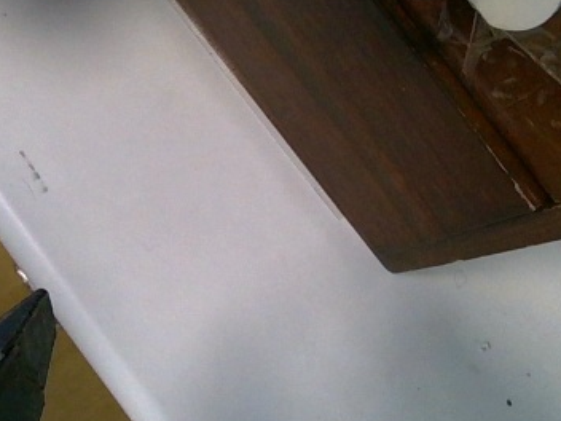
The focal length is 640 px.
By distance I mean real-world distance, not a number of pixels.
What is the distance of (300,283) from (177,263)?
0.06 meters

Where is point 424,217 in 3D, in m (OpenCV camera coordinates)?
(0.057, 0.003, 0.254)

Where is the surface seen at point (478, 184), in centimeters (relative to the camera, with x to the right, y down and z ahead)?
(6.7, -0.9, 21.6)

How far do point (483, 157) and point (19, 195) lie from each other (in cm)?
18.2

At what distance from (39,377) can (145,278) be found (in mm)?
177

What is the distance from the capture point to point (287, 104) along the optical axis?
279 mm

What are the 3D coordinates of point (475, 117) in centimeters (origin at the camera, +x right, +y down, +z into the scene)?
(6.2, -3.0, 20.2)

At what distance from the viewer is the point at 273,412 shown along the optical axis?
28.0cm

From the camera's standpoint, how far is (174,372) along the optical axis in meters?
0.27

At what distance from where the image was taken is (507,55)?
0.594ft

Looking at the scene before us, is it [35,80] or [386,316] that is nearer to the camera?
[35,80]

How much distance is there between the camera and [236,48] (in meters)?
0.28

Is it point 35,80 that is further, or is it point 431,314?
point 431,314

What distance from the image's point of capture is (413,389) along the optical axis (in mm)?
306

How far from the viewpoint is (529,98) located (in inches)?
7.29

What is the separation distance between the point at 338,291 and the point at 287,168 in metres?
0.06

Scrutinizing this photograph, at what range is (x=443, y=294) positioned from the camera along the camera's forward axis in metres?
0.32

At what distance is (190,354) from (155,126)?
10.2cm

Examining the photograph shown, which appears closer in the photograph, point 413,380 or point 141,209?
point 141,209

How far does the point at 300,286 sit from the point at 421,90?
120 mm

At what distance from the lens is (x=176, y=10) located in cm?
30.1
